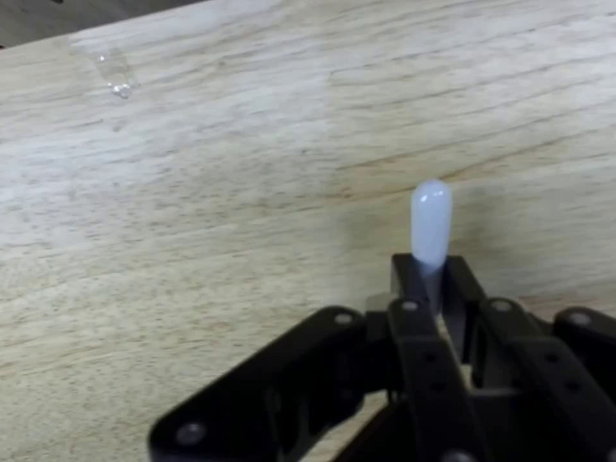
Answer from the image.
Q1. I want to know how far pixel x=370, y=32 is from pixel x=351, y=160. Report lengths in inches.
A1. It comes to 1.9 inches.

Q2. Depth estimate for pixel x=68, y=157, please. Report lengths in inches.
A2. Roughly 8.1 inches from the viewpoint.

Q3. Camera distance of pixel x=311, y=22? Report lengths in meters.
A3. Maybe 0.183 meters.

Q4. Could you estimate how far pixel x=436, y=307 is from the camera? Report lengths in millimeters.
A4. The depth is 166 millimeters.

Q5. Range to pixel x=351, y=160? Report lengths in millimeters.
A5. Roughly 189 millimeters.

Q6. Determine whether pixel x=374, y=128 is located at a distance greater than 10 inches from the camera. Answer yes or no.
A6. no

